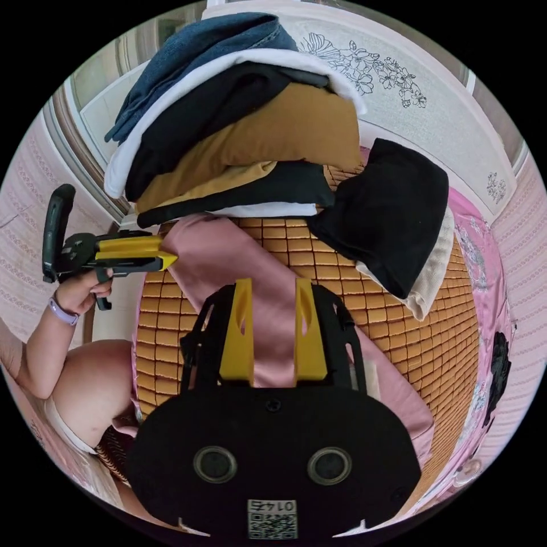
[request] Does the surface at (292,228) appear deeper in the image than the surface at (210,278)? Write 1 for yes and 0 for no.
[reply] 1
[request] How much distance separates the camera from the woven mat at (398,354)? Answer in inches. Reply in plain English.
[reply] Roughly 7.9 inches.
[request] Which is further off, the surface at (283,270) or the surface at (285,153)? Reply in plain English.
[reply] the surface at (283,270)
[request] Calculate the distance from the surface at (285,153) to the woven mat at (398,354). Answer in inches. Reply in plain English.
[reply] approx 12.6 inches
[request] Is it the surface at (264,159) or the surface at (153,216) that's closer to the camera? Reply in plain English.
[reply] The surface at (264,159) is closest.
